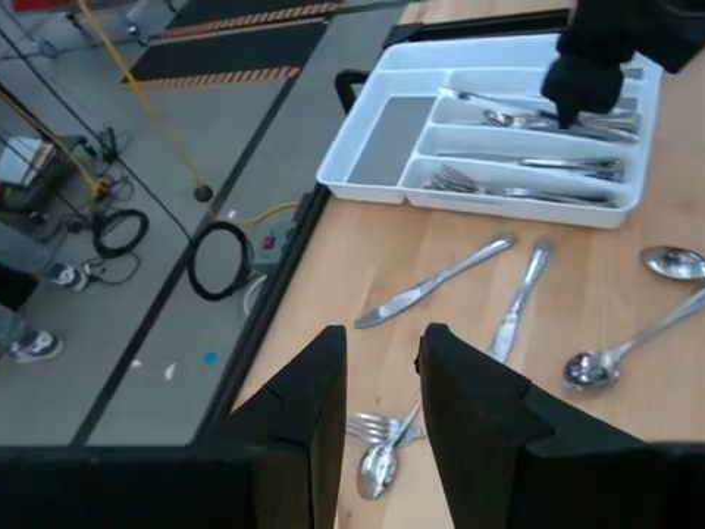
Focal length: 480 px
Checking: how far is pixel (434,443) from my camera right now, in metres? Approx. 0.095 m
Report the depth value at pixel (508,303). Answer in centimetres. Approx. 51.4 cm
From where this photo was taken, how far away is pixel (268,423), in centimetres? Approx. 6.3 cm
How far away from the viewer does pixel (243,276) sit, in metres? Approx. 1.771 m
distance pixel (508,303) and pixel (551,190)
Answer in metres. Approx. 0.149 m
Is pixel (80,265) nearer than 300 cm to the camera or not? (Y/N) Y
